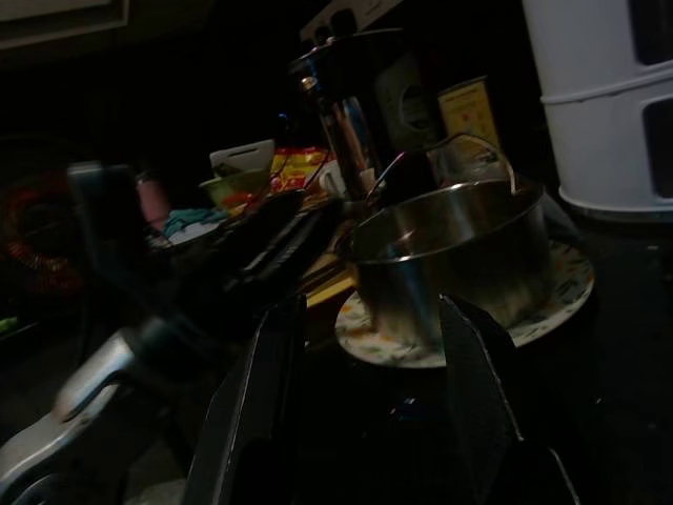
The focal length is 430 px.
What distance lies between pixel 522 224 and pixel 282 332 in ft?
0.705

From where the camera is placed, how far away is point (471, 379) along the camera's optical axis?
0.084 m

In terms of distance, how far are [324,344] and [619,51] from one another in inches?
12.04

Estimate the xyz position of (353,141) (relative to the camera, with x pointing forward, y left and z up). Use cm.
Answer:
(60.9, -2.5, 14.6)

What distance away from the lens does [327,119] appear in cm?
59.4

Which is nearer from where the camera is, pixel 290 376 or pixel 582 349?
pixel 290 376

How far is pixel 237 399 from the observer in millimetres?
71

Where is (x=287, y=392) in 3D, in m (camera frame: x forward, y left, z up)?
(0.074, 0.009, -0.026)

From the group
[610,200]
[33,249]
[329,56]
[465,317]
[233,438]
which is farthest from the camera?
[33,249]

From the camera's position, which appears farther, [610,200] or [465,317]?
[610,200]

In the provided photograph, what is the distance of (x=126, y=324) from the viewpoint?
234mm

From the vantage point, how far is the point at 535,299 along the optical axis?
269mm

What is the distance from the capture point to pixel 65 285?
0.786 meters

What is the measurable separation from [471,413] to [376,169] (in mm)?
544

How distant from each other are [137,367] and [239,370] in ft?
0.559

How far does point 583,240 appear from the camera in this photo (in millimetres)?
337

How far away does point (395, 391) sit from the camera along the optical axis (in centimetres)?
24.9

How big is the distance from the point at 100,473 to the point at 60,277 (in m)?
0.687

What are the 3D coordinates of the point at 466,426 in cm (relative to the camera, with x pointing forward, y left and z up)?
(8.3, -2.5, -3.5)

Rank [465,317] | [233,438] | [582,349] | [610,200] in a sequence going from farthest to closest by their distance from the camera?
[610,200], [582,349], [465,317], [233,438]

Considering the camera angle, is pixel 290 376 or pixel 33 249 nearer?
pixel 290 376

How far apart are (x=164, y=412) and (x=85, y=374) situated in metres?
0.047

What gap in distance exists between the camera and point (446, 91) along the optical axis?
606 mm
